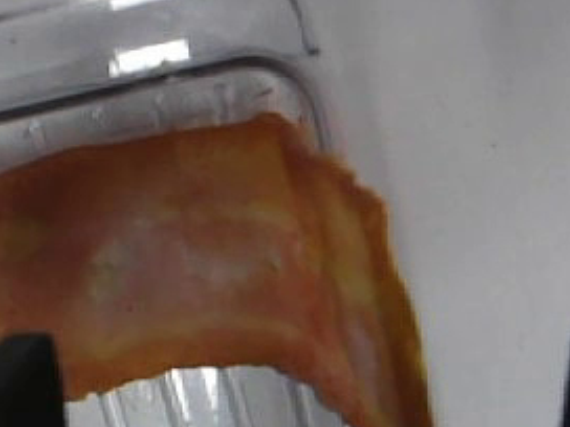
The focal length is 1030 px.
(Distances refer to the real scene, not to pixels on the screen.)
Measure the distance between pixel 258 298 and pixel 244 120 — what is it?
31mm

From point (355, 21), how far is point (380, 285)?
7.7 centimetres

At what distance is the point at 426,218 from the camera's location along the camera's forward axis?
0.185 metres

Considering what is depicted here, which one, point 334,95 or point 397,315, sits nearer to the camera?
point 397,315

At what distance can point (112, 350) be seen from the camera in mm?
182

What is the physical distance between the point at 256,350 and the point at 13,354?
0.075m

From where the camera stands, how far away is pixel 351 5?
174mm

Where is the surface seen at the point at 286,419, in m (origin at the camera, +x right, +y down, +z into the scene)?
(0.000, 0.038, 0.193)

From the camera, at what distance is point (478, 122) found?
18.0 cm

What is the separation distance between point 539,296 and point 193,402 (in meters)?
0.066

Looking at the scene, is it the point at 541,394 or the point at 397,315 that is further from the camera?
the point at 541,394

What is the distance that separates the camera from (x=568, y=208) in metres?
0.184

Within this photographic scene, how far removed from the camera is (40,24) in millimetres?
174

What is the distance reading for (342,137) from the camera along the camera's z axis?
0.181m

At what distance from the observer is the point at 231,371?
19.0cm

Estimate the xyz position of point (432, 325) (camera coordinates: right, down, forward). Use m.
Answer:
(0.027, 0.020, 0.190)

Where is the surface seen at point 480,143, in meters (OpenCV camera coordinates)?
(0.035, -0.012, 0.181)

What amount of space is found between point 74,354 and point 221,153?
1.69 inches

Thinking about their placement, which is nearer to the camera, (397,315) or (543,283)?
(397,315)

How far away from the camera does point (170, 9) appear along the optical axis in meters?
0.174

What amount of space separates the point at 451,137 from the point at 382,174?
14 millimetres
